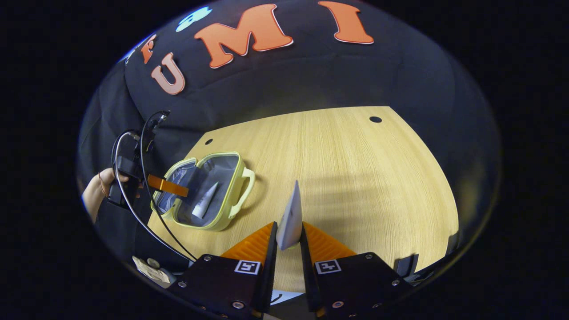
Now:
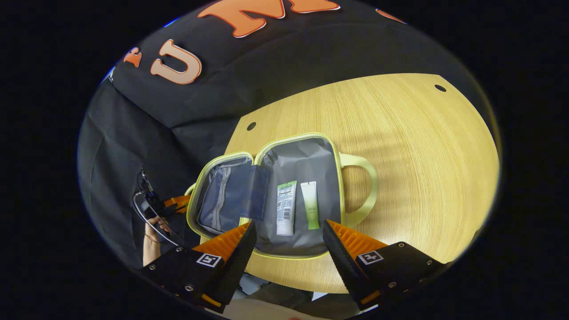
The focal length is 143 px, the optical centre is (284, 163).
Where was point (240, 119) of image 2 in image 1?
[203, 134]
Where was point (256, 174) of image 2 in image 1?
[195, 173]
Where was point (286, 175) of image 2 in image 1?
[214, 179]
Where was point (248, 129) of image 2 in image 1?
[206, 143]
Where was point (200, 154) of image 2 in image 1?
[167, 156]
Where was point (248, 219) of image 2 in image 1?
[178, 201]
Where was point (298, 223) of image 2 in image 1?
[209, 209]
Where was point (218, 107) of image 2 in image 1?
[189, 121]
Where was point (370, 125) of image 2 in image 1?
[282, 150]
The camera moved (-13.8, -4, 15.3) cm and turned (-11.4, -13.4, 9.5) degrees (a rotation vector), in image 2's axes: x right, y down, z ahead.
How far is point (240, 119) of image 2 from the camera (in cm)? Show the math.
Match in image 1: (203, 134)
Lens distortion: too large to triangulate
Depth by eye ≈ 72.5 cm
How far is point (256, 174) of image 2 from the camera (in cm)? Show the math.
Match in image 1: (195, 173)
Lens distortion: too large to triangulate
Depth by eye ≈ 34.4 cm
